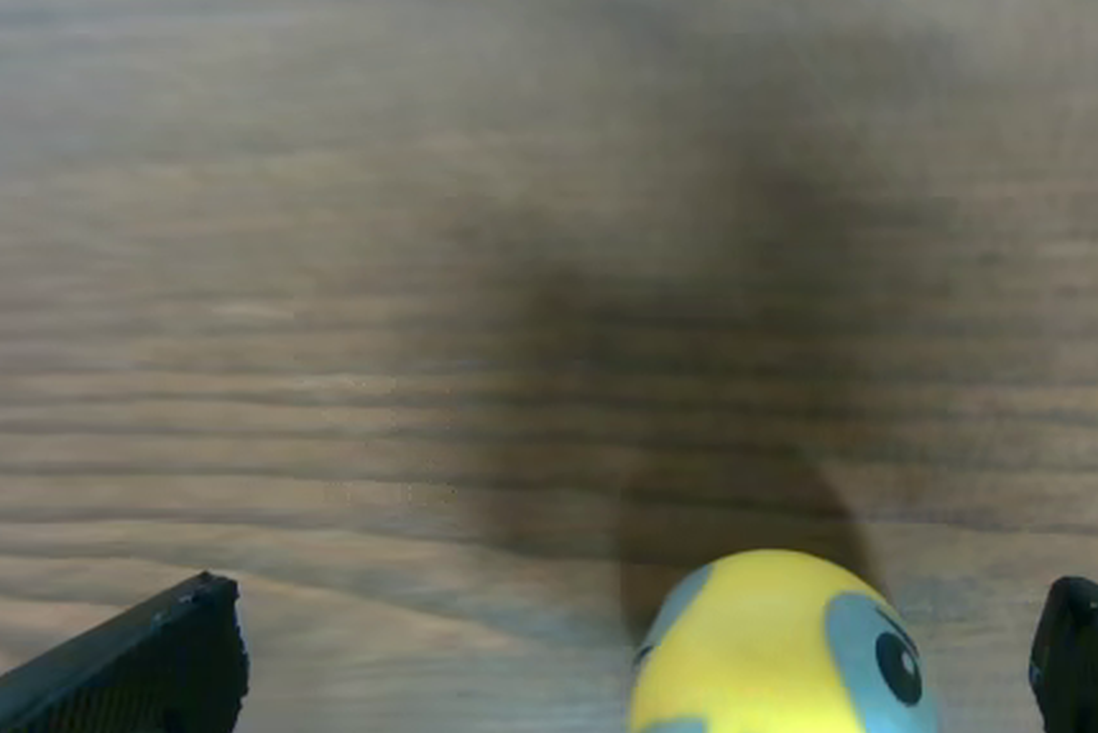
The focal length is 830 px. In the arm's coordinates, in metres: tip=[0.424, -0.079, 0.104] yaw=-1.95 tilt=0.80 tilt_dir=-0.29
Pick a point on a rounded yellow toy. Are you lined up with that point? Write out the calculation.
Rounded yellow toy: pixel (782, 698)
Going straight down, the gripper lands at: (651, 626)
Error right in the image ≈ 0.022 m
Error up in the image ≈ -0.012 m
Image right, in the arm's axes = (cos(yaw), sin(yaw)) = (cos(-1.95), sin(-1.95)) = (-0.370, -0.929)
Image up, in the arm's axes = (-sin(yaw), cos(yaw)) = (0.929, -0.370)
Move = error right * image right + error up * image up = 0.022 * (-0.370, -0.929) + (-0.012) * (0.929, -0.370) = (-0.019, -0.016) m
Goal = tip + move = (0.424, -0.079) + (-0.019, -0.016) = (0.405, -0.095) m
Distance to move = sqrt((-0.019)^2 + (-0.016)^2) = 0.025 m
Lined up (within 0.02 m)? 0.025 >= 0.02, so no
